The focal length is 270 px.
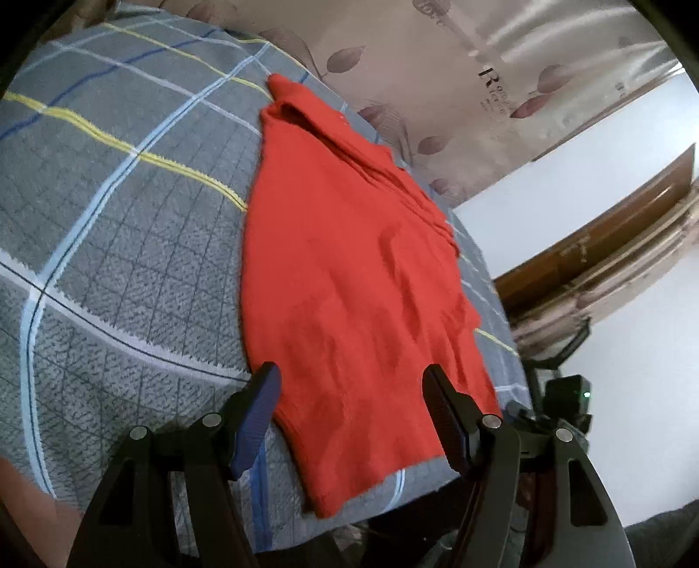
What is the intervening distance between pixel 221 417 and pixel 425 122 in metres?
0.64

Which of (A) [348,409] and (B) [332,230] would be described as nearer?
(A) [348,409]

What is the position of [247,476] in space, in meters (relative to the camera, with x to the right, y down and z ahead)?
(-0.043, 0.077, 0.089)

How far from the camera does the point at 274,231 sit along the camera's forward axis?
6.35 inches

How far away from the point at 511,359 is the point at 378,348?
54.5 centimetres

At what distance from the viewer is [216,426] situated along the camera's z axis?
2.73 inches

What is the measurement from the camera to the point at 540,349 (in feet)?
4.59

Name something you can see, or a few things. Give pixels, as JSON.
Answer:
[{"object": "grey checked bedcover", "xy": [122, 218]}]

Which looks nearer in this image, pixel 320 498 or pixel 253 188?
pixel 320 498

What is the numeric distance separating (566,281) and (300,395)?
5.130ft

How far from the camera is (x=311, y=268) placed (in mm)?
171

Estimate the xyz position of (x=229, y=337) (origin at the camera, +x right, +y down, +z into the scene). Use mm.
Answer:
(-57, 20, 117)

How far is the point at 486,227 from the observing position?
31.70 inches

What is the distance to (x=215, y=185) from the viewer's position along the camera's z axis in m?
0.15

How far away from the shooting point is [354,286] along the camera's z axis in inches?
7.79

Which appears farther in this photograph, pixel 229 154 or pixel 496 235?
pixel 496 235

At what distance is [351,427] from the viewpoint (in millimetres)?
131

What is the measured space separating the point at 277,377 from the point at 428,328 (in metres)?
0.18
